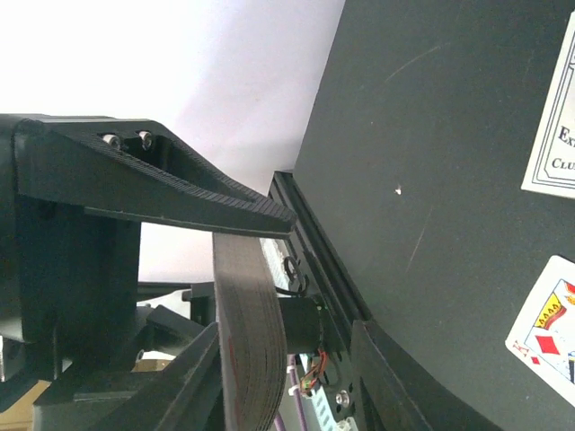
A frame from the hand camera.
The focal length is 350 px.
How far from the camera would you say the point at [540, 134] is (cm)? I'd say 17.7cm.
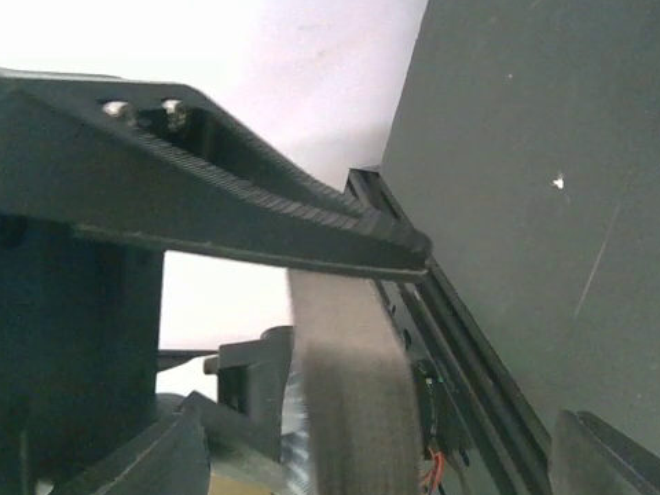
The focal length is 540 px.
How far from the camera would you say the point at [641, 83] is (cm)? I'd say 23.3cm.
